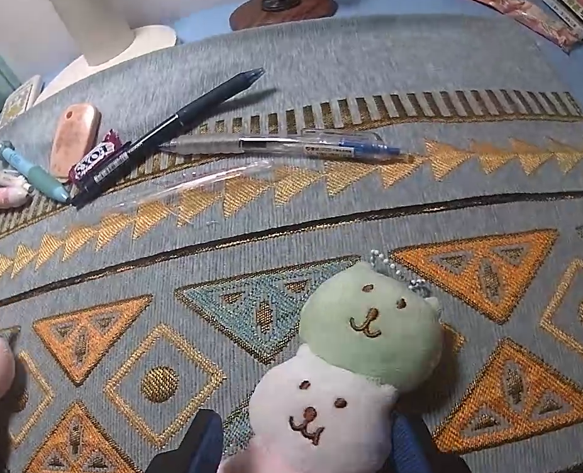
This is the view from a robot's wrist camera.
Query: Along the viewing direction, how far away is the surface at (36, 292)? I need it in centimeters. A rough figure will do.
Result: 20cm
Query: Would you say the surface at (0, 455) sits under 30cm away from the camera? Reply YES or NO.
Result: YES
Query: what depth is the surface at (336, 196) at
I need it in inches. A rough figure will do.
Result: 7in
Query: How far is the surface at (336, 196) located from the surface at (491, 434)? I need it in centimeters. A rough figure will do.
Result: 13cm
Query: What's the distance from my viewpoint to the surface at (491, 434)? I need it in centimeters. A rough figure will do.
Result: 12cm
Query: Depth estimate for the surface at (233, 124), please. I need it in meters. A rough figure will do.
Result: 0.23m
